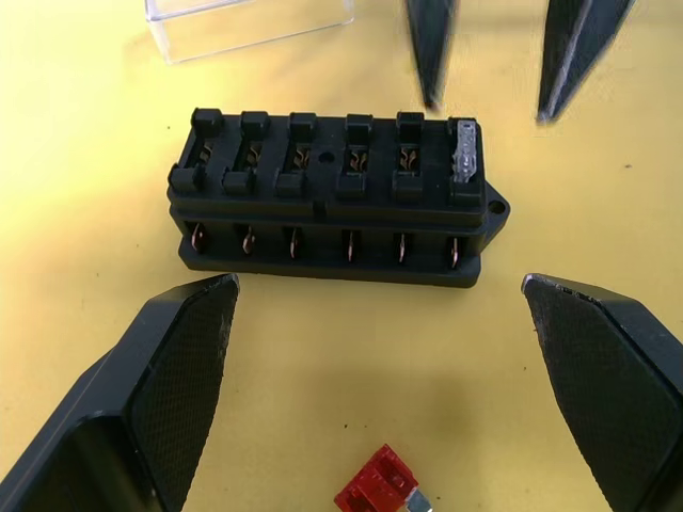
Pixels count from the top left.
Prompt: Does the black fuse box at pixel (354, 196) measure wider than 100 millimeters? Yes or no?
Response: No

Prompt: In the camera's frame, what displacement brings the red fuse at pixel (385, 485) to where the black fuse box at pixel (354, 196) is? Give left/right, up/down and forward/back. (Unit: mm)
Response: 8 millimeters to the left, then 79 millimeters up, then 12 millimeters forward

